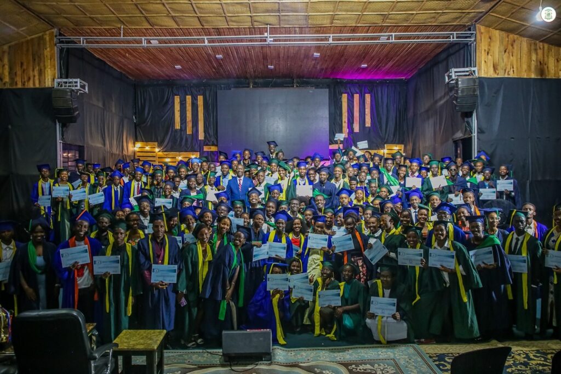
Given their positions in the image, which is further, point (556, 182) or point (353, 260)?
point (556, 182)

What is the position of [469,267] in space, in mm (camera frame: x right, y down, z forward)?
(2301, 982, 4910)

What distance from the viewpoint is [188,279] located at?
17.3 feet

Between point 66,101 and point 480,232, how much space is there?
9.25 metres

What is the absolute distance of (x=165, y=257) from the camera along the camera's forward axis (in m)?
5.21

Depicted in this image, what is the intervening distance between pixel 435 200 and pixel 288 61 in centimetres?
801

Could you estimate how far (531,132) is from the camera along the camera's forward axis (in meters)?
9.98

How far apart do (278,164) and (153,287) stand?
493 cm

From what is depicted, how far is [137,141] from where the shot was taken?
611 inches

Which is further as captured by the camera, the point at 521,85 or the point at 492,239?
the point at 521,85

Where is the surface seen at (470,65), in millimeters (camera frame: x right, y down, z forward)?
(4738, -3013, 10023)

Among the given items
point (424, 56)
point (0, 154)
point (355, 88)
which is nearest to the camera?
point (0, 154)

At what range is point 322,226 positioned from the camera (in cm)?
568

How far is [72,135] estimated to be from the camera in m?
10.6

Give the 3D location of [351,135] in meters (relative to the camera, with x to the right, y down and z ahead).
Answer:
(2.74, -1.98, 15.46)

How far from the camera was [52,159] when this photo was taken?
32.7ft

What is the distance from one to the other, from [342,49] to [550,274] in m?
8.65

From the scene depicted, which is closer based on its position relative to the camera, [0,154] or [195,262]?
[195,262]

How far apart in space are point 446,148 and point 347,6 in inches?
204

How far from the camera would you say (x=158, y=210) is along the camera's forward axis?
7309mm

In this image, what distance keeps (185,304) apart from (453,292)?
11.2ft

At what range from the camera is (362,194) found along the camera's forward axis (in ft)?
25.4

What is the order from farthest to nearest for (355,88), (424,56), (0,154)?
(355,88) → (424,56) → (0,154)
